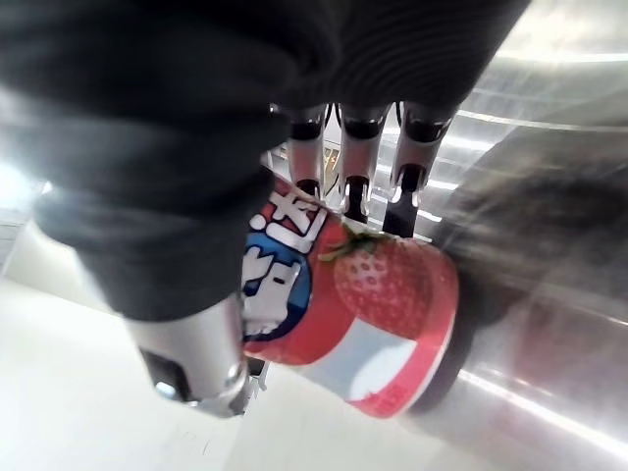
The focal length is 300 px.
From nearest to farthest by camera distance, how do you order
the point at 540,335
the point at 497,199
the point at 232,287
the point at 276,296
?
the point at 232,287
the point at 276,296
the point at 540,335
the point at 497,199

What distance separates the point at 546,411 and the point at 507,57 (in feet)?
0.635

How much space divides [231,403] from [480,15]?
0.362 ft

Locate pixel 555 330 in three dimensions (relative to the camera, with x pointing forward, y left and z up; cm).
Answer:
(12.2, -10.4, -3.4)

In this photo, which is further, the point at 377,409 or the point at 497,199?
the point at 497,199

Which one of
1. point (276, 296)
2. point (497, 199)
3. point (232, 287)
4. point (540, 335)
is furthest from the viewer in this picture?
point (497, 199)

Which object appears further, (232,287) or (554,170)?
(554,170)

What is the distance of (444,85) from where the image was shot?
8.3 cm

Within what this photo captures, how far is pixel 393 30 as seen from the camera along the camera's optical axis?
6.1 centimetres

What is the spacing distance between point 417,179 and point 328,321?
8.5cm

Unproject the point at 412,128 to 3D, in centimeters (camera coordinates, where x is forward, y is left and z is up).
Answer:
(11.9, -4.3, 4.8)

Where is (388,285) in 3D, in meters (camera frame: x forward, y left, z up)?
(0.097, -0.027, -0.012)

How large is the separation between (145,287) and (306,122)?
0.096m

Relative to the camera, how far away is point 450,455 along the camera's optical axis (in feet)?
0.499

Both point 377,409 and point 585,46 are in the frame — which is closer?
point 377,409

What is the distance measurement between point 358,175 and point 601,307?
11.4cm

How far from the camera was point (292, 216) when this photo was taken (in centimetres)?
9.9

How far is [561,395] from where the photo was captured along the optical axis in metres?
0.113

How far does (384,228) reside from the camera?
0.516ft

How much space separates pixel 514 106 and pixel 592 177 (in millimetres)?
70

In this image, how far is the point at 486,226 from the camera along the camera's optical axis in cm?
16.8

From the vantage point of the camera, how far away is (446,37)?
6.4 cm

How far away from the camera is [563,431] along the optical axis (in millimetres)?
110
